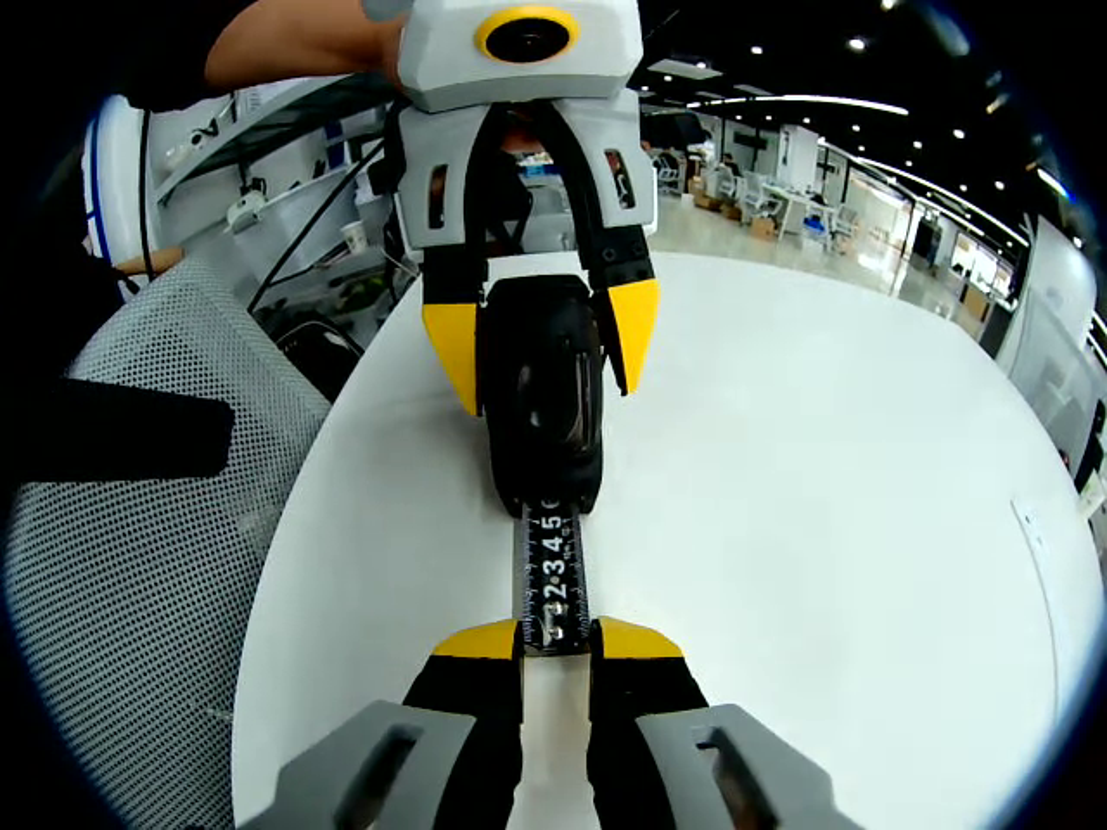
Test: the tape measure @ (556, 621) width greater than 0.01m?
Yes.
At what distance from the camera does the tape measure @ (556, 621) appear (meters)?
0.114m or so.
